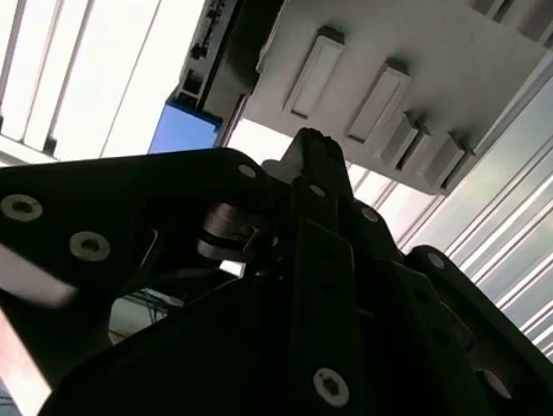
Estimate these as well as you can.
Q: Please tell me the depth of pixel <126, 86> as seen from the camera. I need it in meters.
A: 0.320
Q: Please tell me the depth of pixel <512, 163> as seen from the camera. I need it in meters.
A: 0.340
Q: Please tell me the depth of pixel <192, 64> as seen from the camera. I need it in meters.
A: 0.155
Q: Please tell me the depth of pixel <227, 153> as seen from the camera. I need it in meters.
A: 0.120
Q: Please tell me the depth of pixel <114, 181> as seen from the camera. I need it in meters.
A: 0.094
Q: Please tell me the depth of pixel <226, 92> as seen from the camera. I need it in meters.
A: 0.159
